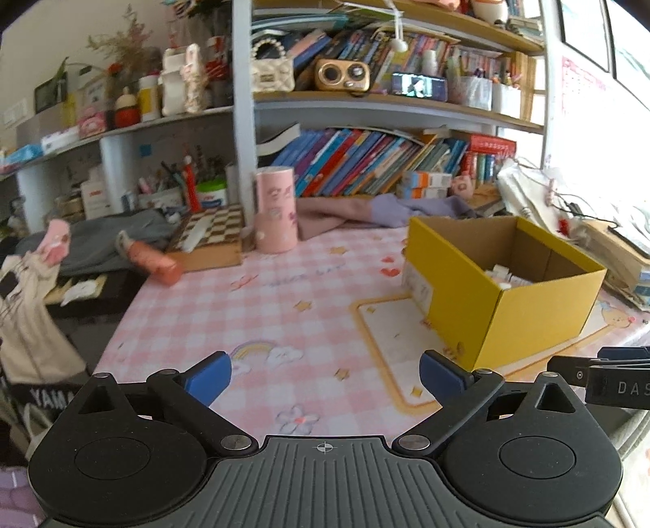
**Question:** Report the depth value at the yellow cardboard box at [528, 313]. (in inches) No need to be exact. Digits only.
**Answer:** 11

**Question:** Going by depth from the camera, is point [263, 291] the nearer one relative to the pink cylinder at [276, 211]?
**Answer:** yes

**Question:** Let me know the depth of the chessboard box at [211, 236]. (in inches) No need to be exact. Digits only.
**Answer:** 22

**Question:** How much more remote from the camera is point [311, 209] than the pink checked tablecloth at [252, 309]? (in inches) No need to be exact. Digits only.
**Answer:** 10

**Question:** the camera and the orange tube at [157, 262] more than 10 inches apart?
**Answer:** yes

